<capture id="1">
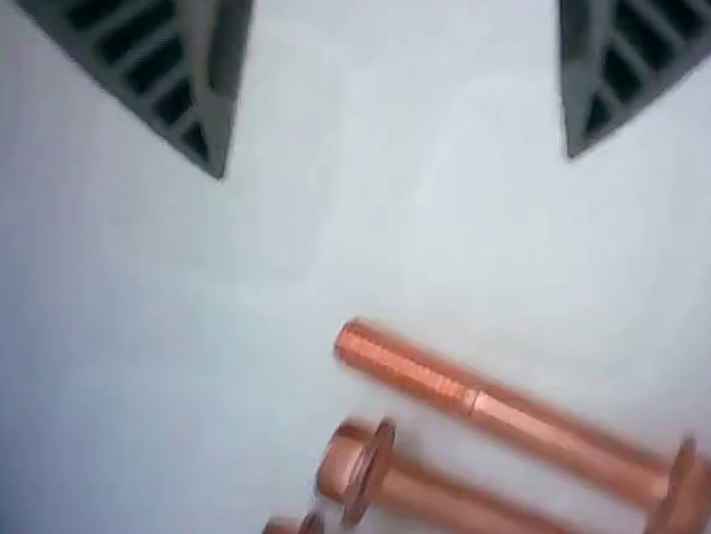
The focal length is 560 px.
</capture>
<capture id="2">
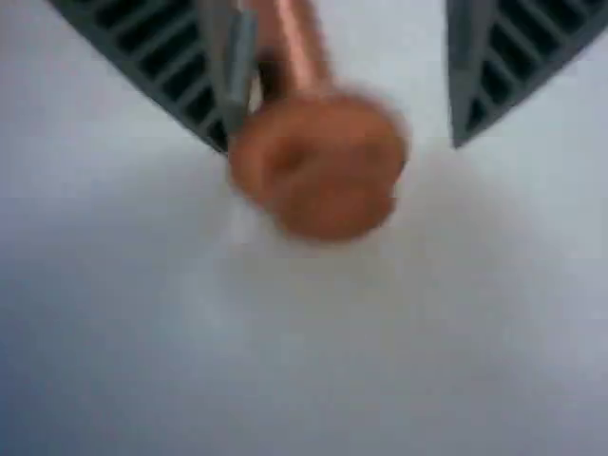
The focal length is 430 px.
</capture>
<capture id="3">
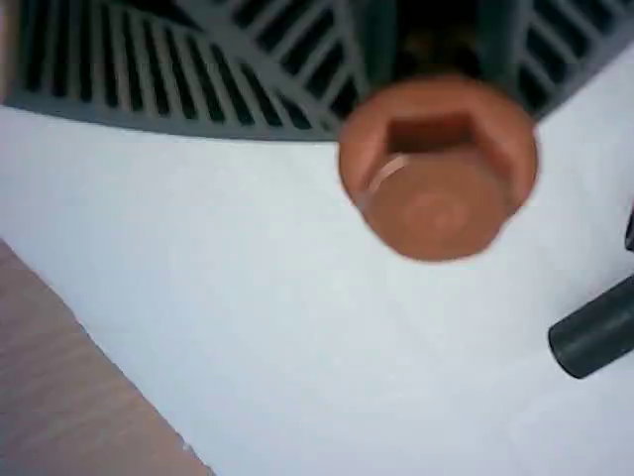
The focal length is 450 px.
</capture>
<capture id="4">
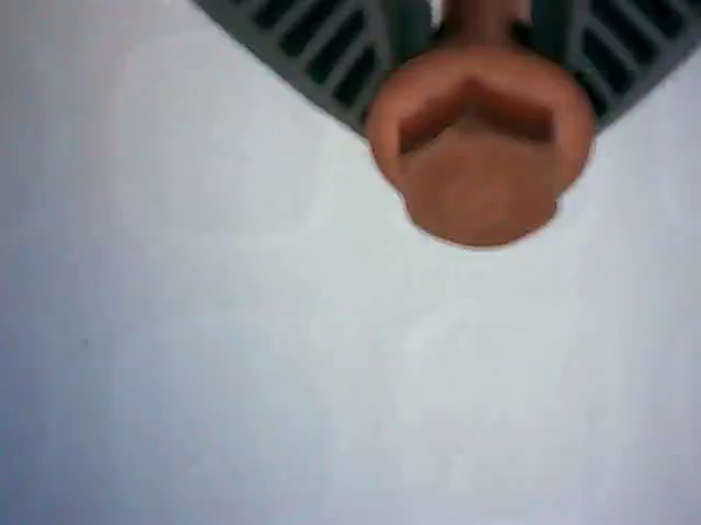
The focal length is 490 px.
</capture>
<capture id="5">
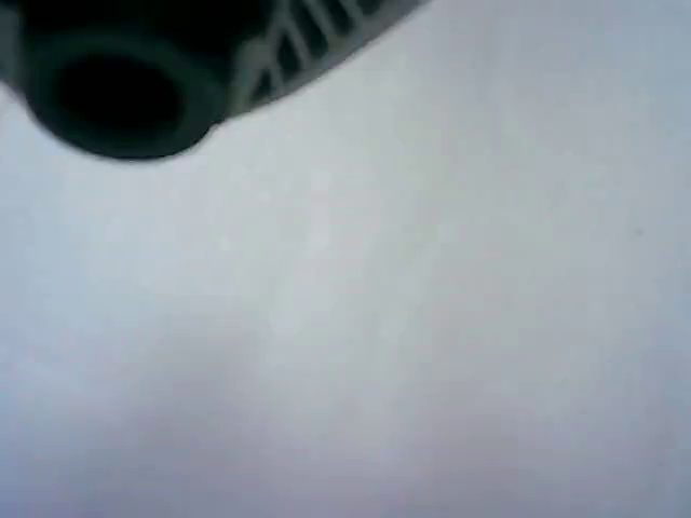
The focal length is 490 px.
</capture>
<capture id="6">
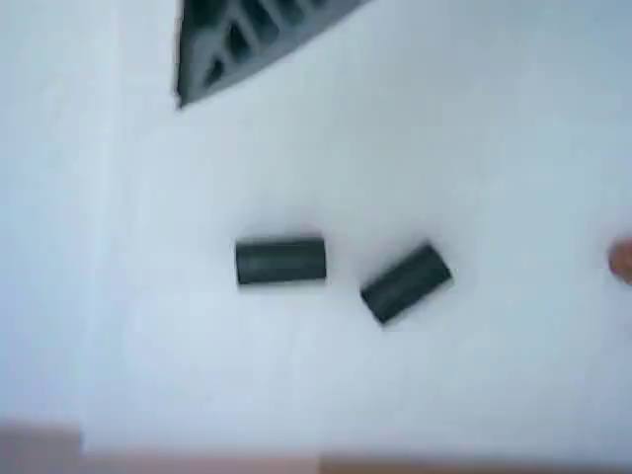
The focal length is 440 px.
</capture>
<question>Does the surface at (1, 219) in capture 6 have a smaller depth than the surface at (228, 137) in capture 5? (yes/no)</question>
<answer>No</answer>
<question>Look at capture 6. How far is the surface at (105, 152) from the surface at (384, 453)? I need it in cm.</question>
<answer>Approx. 30.4 centimetres</answer>
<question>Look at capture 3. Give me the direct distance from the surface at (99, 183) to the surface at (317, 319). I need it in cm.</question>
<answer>Approx. 11.4 centimetres</answer>
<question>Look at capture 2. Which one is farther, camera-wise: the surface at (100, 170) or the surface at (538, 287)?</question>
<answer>The surface at (100, 170)</answer>
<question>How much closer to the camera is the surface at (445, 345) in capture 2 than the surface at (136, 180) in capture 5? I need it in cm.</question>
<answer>4.6 centimetres</answer>
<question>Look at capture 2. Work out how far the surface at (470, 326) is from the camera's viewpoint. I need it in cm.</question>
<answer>Approx. 13.1 centimetres</answer>
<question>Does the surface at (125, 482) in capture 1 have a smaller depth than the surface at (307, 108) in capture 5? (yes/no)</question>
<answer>No</answer>
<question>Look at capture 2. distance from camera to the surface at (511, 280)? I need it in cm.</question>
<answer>Approx. 11.9 centimetres</answer>
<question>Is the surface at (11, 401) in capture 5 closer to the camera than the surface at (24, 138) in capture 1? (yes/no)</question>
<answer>No</answer>
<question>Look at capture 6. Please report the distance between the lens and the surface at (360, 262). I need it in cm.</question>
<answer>Approx. 35.1 centimetres</answer>
